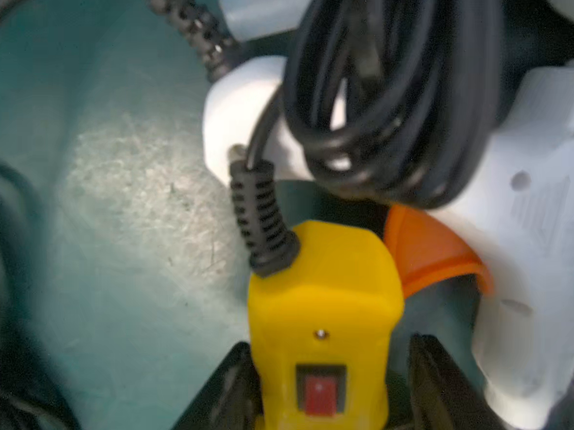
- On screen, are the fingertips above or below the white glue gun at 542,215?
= Below
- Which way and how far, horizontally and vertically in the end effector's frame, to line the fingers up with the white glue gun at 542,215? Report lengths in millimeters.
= right by 47, up by 46
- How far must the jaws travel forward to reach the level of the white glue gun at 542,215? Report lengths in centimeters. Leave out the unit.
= 0.5
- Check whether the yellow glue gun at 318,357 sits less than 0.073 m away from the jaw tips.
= Yes
